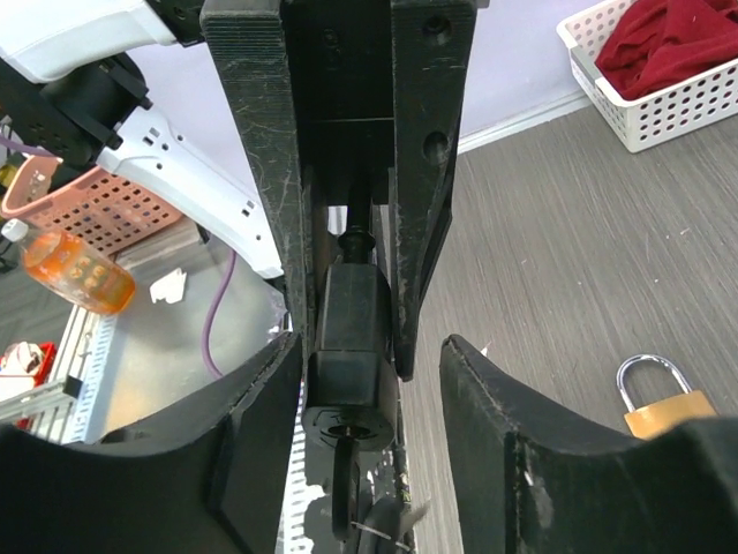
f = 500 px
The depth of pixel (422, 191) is 15 cm.
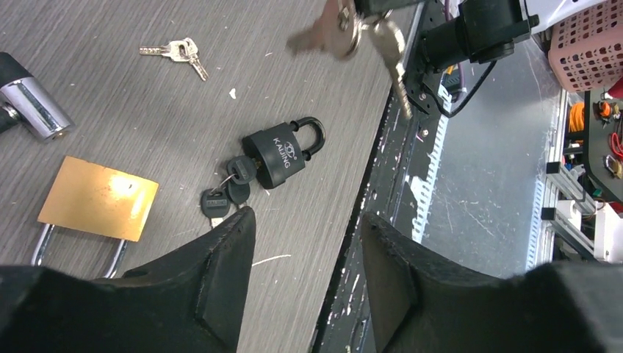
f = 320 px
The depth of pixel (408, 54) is 47 cm.
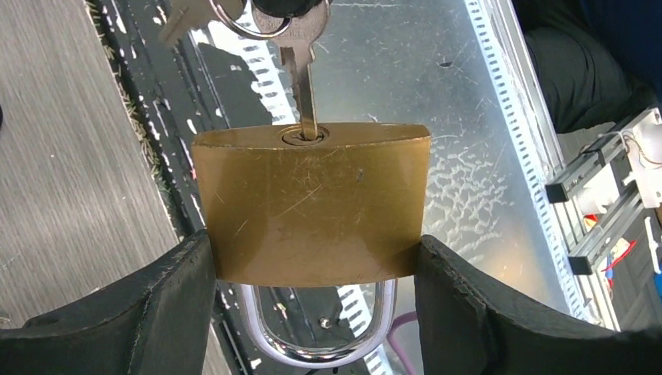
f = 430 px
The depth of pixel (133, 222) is 31 cm.
